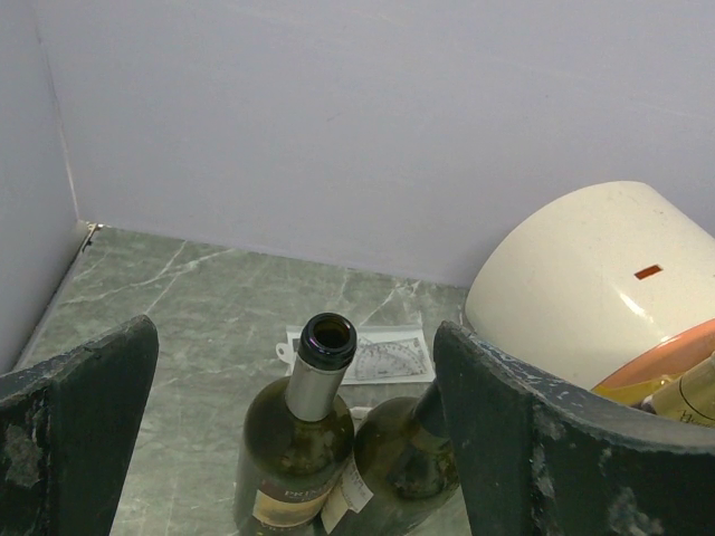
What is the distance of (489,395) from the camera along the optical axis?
105 mm

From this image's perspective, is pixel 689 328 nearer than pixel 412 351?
Yes

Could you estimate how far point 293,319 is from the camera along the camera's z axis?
0.60m

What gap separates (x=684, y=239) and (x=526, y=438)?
45.2 cm

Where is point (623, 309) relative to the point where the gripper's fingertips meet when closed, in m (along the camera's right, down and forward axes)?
(0.237, 0.016, 0.267)

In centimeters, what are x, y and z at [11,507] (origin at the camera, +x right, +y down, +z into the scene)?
(-5.6, 3.9, 7.3)

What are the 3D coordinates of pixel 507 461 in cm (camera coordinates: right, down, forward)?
(2.9, 3.7, 9.5)

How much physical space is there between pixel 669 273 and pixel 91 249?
0.63 meters

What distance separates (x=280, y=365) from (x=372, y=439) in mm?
261

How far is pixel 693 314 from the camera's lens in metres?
0.40

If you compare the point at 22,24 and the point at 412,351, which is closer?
the point at 22,24

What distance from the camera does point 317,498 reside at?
0.33 metres

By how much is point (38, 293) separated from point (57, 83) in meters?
0.24

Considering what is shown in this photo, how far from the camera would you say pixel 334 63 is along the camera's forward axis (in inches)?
19.53

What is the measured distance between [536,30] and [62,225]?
0.59 metres

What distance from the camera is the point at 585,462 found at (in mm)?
70

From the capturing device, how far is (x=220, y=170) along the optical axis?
585 millimetres

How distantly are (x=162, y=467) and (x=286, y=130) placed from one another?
379 millimetres

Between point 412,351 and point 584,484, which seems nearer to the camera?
point 584,484

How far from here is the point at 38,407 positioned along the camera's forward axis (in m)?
0.08

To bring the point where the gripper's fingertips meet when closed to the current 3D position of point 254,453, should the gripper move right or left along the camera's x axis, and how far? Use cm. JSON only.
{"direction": "left", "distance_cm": 4.6}

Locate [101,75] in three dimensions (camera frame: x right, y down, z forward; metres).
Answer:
(-0.281, -0.211, 0.502)

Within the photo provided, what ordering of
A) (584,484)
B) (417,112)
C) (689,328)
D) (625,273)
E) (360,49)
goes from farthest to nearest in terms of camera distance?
1. (417,112)
2. (360,49)
3. (625,273)
4. (689,328)
5. (584,484)

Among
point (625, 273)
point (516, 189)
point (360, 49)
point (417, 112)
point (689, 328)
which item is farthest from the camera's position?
point (516, 189)

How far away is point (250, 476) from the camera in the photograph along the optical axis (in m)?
0.32

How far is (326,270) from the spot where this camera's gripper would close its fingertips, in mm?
526

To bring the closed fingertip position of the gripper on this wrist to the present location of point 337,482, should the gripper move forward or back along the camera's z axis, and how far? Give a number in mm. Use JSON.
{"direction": "forward", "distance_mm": 198}
